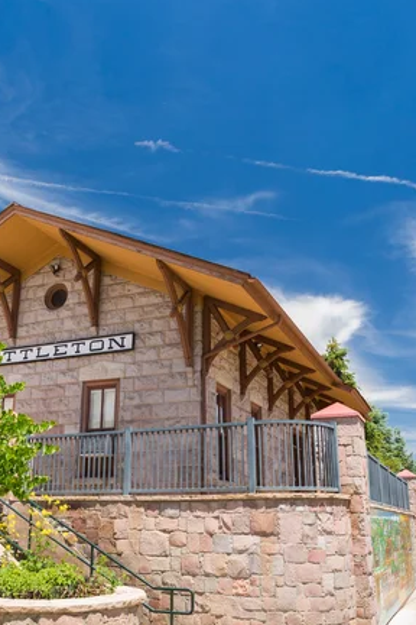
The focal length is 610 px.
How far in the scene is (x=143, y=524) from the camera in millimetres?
9143

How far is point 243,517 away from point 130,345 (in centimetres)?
477

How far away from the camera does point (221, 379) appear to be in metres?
12.3

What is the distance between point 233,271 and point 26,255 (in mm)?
5876

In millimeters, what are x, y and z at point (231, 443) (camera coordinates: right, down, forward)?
(366, 2005, 9303)

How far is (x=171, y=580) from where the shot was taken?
8.74 metres

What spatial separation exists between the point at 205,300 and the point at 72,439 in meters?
3.61

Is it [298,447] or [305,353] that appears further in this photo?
[305,353]

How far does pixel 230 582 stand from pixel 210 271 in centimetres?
488

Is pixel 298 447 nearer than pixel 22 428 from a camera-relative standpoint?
No

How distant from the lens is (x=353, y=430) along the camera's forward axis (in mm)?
9211

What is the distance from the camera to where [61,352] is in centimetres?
1298

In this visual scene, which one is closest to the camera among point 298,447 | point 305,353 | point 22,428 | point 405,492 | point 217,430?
point 22,428

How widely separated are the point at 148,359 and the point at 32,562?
5.98 meters

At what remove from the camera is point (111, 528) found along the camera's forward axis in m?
9.35

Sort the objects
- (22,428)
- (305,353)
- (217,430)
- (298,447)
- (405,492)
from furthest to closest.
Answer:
(405,492)
(305,353)
(217,430)
(298,447)
(22,428)

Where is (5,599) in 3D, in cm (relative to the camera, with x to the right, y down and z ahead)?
(-178, 252, 517)

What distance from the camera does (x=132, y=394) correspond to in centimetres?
1194

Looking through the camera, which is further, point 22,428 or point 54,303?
point 54,303

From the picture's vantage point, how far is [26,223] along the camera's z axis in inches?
508

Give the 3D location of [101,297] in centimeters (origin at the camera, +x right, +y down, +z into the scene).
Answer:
(-226, -32, 1300)

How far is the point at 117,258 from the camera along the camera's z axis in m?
12.5

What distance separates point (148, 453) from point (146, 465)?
8.9 inches
